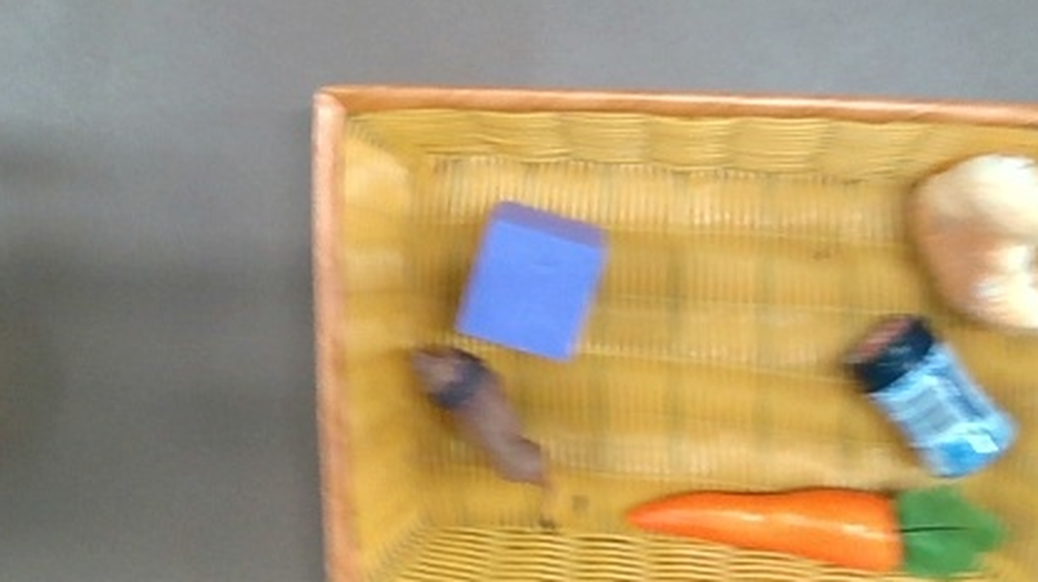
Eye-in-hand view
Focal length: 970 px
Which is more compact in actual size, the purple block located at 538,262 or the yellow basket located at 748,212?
the purple block
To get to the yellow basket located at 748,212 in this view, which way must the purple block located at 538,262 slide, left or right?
right
